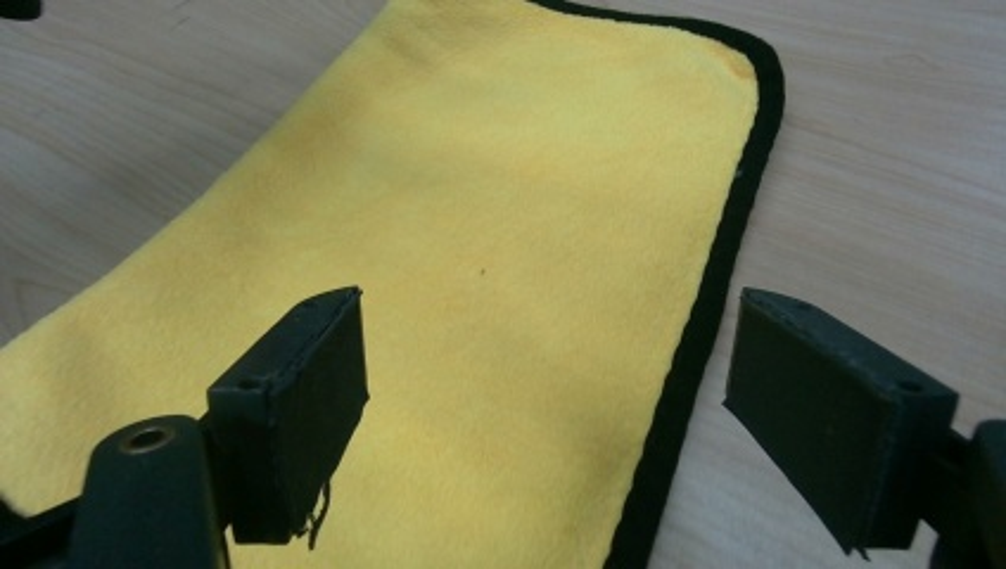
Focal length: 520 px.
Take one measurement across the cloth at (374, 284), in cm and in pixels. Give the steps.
Actual size ≈ 23.4 cm
Edge pixels: (98, 284), (727, 284)
Apparent size = 727 - 98 = 629 px
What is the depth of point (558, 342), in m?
0.17
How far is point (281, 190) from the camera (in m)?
0.22
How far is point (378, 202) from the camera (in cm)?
21.5
